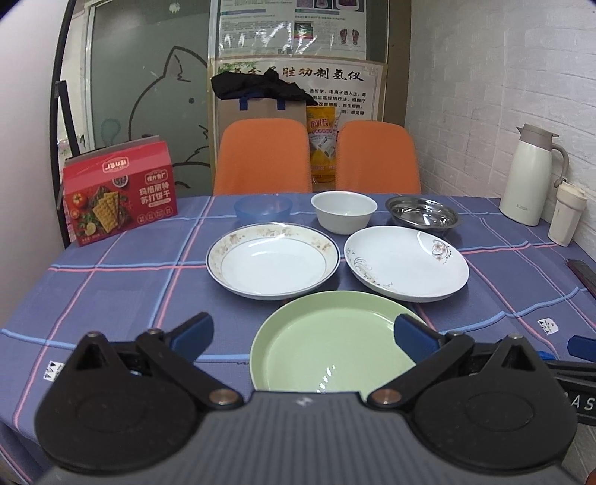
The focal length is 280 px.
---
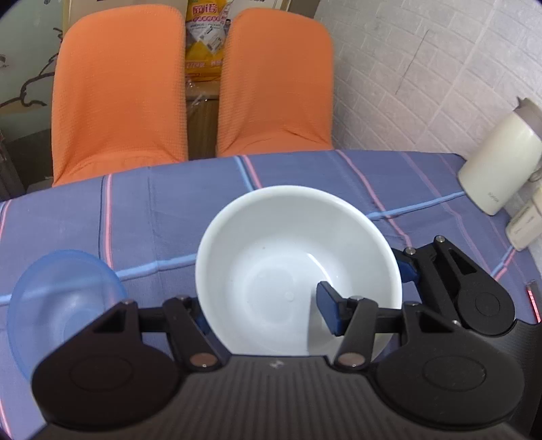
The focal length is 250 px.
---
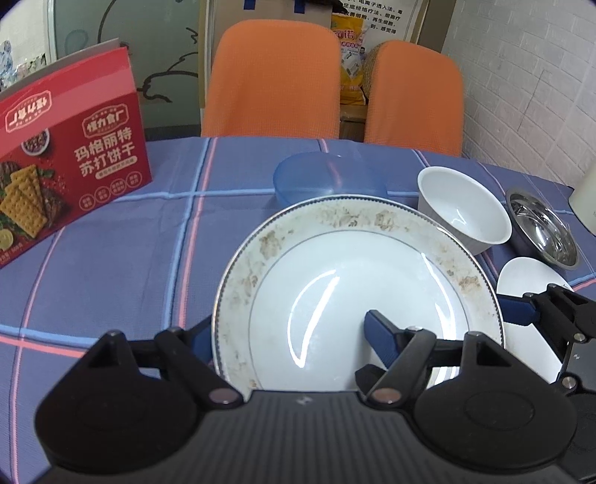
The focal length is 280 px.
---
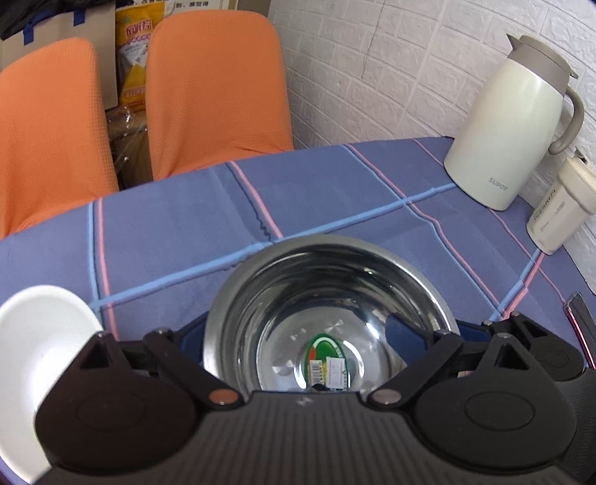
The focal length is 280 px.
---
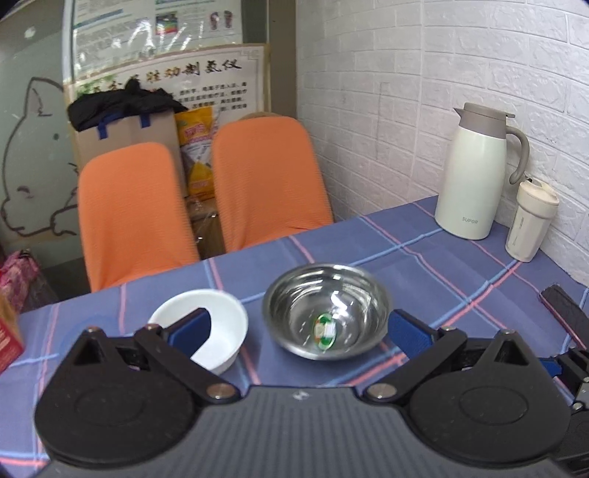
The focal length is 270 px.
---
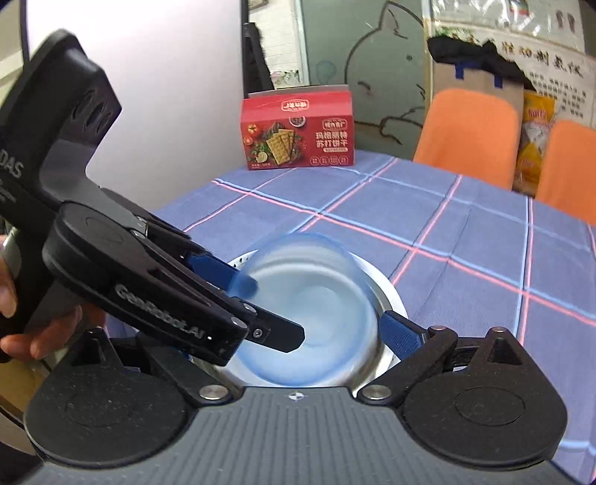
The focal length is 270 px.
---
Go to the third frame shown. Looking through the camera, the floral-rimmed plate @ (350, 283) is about 16.3 centimeters away.
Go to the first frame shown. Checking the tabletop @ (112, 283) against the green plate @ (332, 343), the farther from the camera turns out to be the tabletop.
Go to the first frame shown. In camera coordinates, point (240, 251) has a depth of 39.7 centimeters.
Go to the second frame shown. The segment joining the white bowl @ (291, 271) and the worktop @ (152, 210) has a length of 14.1 centimeters.
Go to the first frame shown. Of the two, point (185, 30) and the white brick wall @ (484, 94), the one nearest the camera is the white brick wall @ (484, 94).
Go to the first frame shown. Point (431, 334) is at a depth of 10.6 centimeters.
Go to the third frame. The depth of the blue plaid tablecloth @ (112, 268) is 19.3 centimeters.
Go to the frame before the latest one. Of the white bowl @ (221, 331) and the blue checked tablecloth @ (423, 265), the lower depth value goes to the white bowl.
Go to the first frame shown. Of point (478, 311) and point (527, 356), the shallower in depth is point (527, 356).
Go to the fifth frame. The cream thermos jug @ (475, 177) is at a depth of 41.5 centimeters.
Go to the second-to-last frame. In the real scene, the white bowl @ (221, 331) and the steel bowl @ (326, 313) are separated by 13.1 centimeters, point to point.
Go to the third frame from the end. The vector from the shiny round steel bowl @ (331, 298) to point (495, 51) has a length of 51.9 centimeters.
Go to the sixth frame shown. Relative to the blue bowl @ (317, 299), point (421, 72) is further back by 99.4 centimeters.
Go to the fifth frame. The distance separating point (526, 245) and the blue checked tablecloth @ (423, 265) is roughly 22.4 centimeters.
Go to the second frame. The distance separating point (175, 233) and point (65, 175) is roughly 55.3 centimeters.
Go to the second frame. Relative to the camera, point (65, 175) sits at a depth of 47.0 centimeters.
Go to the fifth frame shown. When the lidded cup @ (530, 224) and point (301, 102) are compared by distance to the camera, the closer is the lidded cup @ (530, 224).
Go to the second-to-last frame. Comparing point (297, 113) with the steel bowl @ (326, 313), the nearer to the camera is the steel bowl @ (326, 313).
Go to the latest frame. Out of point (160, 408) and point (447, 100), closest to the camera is point (160, 408).
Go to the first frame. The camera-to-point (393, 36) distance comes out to 114.3 centimeters.
